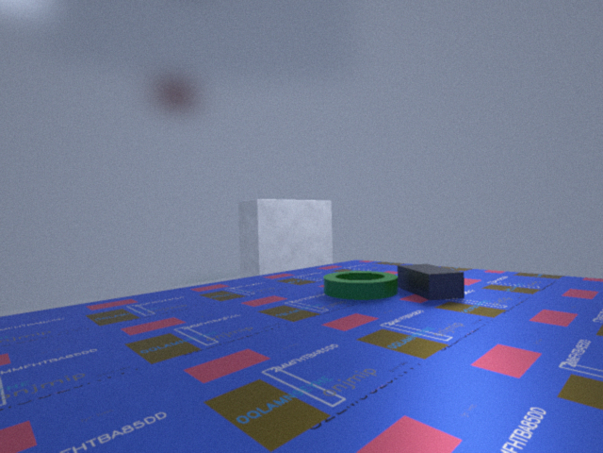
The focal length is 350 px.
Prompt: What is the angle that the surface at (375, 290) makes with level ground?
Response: 90 degrees

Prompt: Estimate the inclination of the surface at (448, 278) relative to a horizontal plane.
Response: 89 degrees

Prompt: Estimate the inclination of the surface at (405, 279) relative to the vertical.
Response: 0 degrees

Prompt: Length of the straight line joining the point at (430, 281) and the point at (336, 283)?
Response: 12.7cm

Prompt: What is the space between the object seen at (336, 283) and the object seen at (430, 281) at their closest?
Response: 1.2cm

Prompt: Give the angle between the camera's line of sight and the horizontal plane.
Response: 1 degree

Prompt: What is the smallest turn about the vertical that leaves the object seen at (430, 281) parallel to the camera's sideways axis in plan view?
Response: 80 degrees

